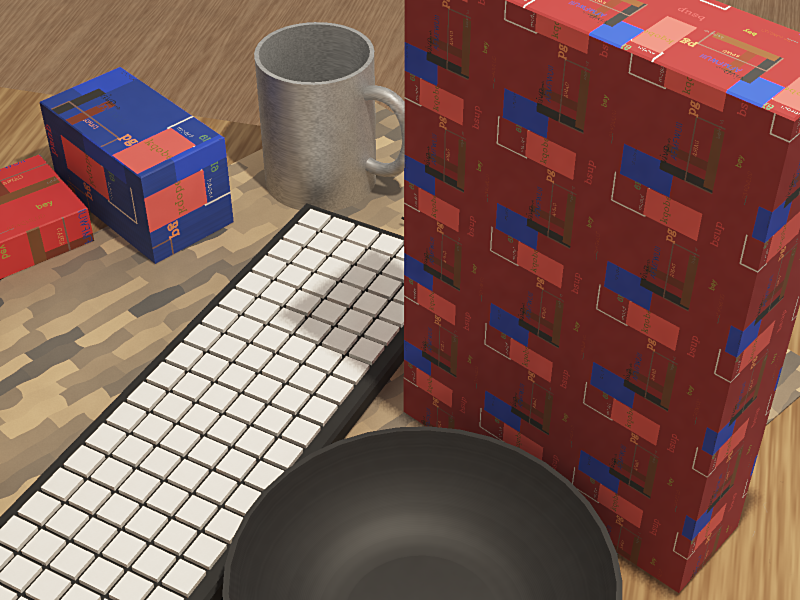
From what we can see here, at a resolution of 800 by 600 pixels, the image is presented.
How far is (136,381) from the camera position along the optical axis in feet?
2.496

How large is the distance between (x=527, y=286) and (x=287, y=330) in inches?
8.49

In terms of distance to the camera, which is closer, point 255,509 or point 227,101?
point 255,509

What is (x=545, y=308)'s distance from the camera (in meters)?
0.621

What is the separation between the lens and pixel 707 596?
2.184ft

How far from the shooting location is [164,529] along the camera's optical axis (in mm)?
675

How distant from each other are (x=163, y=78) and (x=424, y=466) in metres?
2.182

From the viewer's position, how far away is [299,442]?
0.721m

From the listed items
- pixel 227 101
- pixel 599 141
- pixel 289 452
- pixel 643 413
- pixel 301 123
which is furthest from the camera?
pixel 227 101

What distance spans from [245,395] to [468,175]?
0.221 metres

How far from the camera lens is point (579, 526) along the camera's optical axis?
656mm

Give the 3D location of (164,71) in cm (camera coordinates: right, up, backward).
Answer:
(-50.9, 49.4, -275.8)

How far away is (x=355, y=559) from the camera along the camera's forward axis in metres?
0.675

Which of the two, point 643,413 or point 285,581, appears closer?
point 643,413

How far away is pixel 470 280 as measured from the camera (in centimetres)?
65.1

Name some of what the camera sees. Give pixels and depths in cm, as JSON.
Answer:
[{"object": "box", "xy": [139, 162], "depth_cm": 82.7}]

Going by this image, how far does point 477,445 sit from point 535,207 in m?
0.159

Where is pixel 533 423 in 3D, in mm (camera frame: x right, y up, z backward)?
(71, -65, -676)
